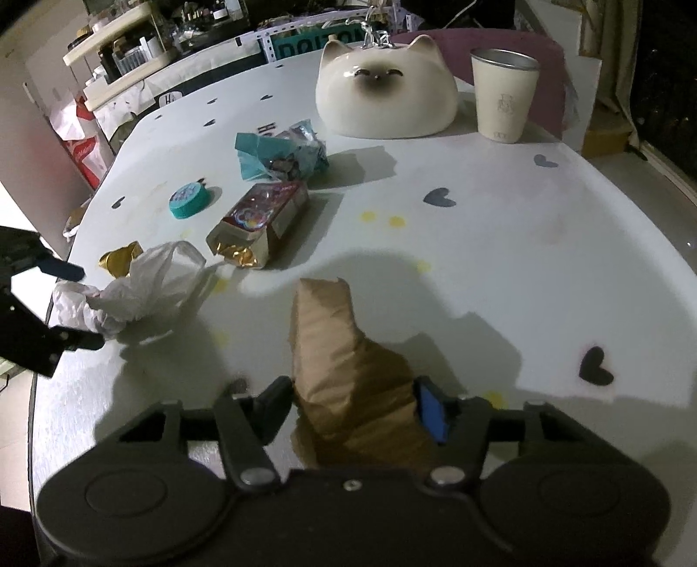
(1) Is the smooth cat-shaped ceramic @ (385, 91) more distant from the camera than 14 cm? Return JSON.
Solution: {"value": true}
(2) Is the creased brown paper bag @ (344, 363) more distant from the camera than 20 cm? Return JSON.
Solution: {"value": false}
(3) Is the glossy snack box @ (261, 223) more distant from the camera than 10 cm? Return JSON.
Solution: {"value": true}
